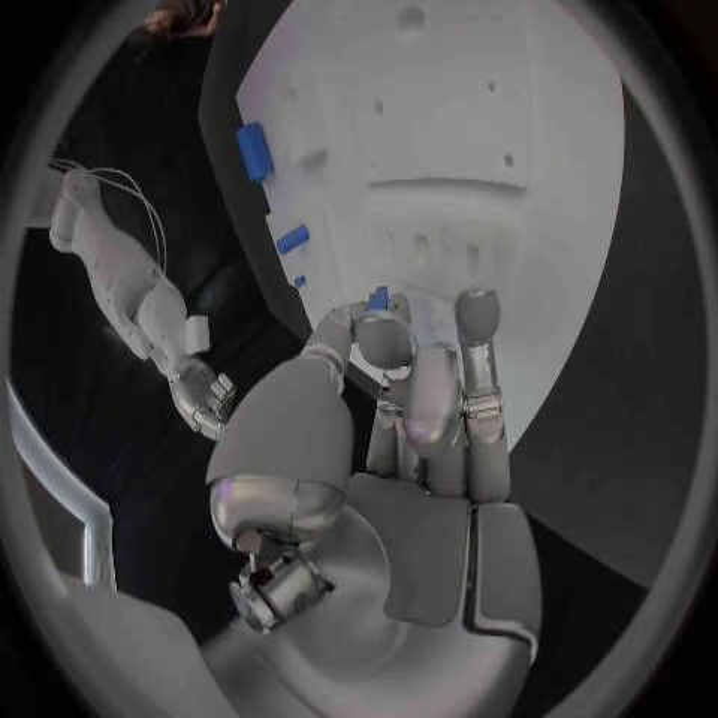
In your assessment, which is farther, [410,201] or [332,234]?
[332,234]

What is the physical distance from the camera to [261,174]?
0.622ft

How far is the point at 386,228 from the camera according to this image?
0.145 meters

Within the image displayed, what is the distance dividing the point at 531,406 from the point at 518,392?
0.054 ft

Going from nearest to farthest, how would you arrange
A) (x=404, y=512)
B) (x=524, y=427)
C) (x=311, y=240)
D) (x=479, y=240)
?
(x=404, y=512), (x=479, y=240), (x=524, y=427), (x=311, y=240)

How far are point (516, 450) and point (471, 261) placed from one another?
0.606ft

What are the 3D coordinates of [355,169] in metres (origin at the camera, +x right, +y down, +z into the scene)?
(-0.006, -0.125, 0.140)

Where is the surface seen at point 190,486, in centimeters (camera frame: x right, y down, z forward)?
(-89.8, 52.8, 75.8)

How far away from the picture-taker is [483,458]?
3.09 inches

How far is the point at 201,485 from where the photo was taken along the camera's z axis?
2.496ft

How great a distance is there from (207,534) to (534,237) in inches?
44.97

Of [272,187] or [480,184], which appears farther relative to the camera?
[272,187]

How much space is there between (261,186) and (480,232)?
32.0 centimetres

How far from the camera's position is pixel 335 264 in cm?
22.4

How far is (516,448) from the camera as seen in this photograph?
7.25 inches

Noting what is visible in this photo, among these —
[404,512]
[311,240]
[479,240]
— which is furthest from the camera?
[311,240]

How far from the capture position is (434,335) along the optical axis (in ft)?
0.606

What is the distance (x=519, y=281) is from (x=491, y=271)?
2.2cm

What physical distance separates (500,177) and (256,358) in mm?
1297

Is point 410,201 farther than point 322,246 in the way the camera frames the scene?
No

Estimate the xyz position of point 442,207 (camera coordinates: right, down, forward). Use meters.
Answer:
(0.051, -0.079, 0.112)

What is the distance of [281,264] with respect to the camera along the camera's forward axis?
31.1cm

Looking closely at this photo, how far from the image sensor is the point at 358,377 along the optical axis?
36.5cm
